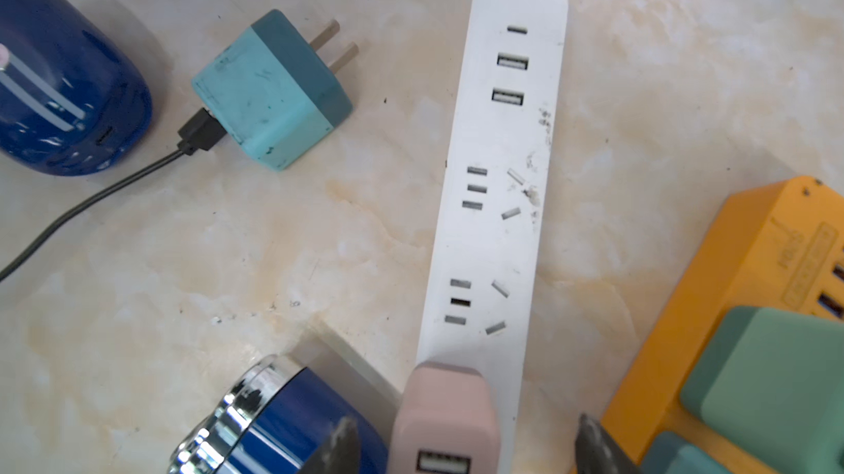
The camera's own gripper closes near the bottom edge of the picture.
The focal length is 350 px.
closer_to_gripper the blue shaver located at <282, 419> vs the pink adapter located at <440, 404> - the pink adapter
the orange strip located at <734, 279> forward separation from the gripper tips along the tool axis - 5 centimeters
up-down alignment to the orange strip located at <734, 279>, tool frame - up by 2 centimeters
